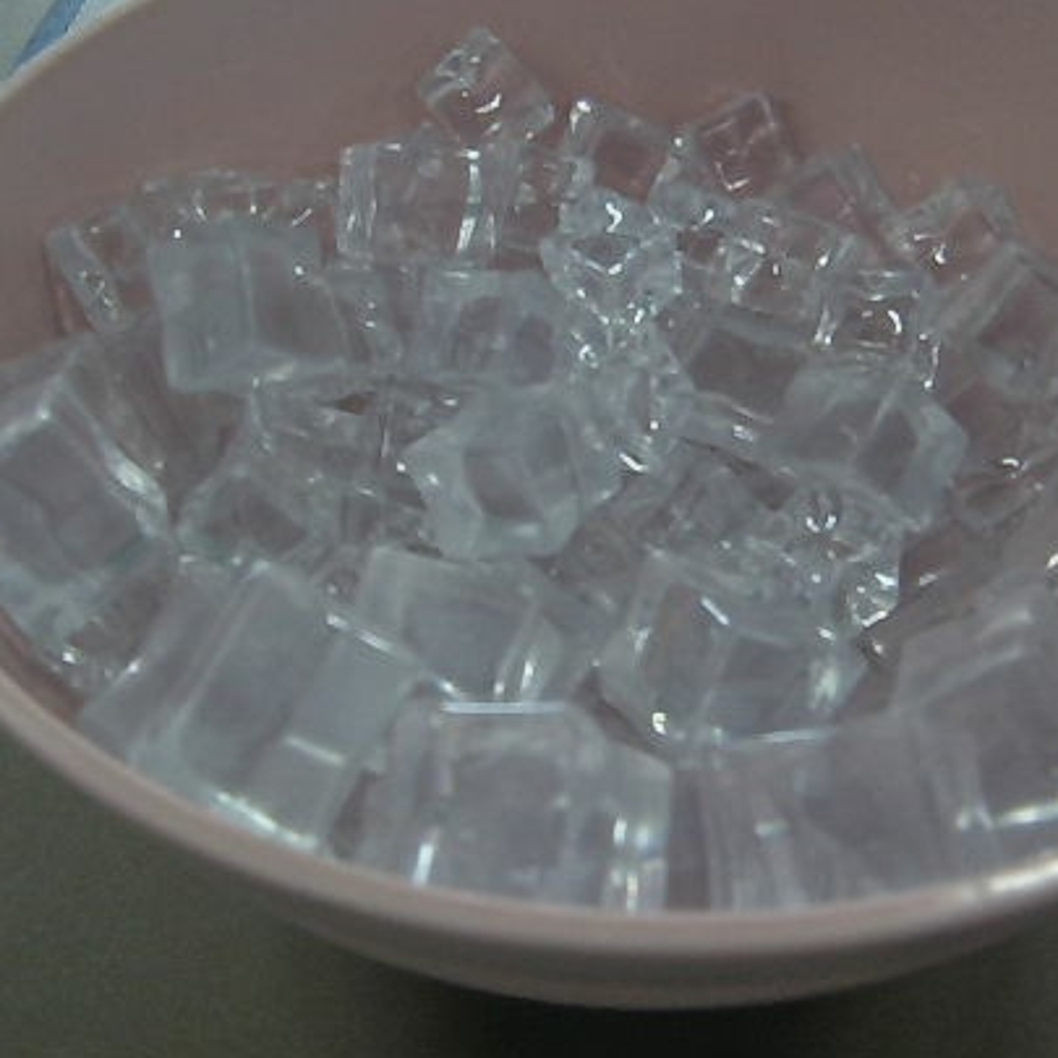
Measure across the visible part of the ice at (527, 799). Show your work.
Real size ≈ 3.2 cm
Endpoints: (380, 781), (668, 817)
Size in the image = √((668 − 380)² + (817 − 781)²) = 290 px
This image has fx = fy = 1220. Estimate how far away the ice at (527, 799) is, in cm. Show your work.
Depth = focal length × real size ÷ size in the image = 1220 × 3.2 ÷ 290 = 13.5 cm
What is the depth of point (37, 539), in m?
0.151
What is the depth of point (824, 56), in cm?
23.3
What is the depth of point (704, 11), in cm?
23.6
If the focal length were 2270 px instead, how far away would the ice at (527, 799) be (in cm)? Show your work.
Depth = focal length × real size ÷ size in the image = 2270 × 3.2 ÷ 290 = 25.0 cm
